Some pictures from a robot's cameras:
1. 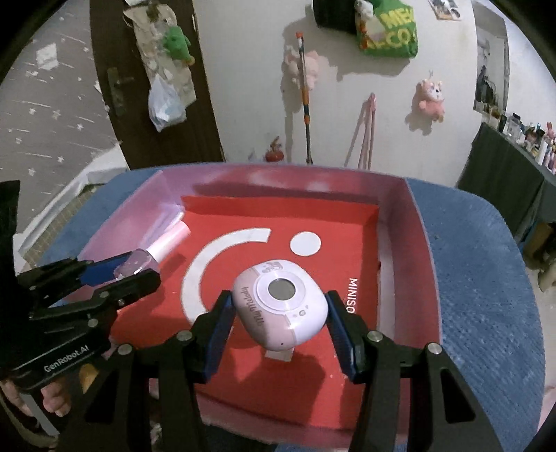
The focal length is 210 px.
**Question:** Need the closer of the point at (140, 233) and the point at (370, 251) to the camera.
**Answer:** point at (370, 251)

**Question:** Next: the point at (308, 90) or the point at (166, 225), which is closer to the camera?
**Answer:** point at (166, 225)

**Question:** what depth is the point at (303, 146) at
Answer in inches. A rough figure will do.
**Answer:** 52

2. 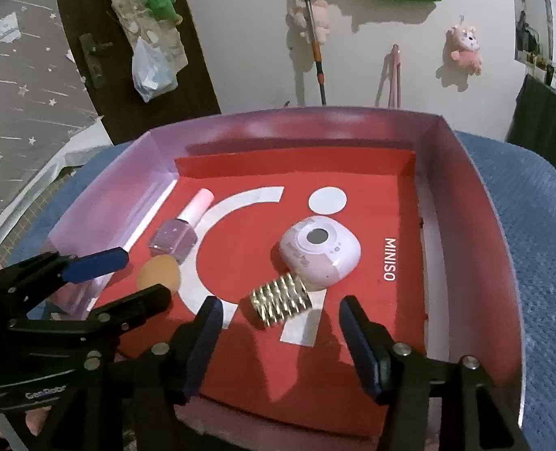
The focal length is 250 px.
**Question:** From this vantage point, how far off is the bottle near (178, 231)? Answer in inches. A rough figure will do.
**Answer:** 8

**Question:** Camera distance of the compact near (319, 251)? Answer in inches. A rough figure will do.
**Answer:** 6

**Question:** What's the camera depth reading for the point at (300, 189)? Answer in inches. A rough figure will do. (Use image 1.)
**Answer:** 9

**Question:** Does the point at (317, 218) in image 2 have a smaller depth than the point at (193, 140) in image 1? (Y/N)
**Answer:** Y.

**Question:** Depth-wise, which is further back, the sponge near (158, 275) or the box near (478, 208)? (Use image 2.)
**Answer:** sponge

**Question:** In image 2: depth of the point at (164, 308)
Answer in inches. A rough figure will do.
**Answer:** 5

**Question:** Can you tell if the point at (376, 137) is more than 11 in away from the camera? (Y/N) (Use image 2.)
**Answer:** N.

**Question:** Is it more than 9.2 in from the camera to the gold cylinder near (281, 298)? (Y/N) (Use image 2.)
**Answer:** N.

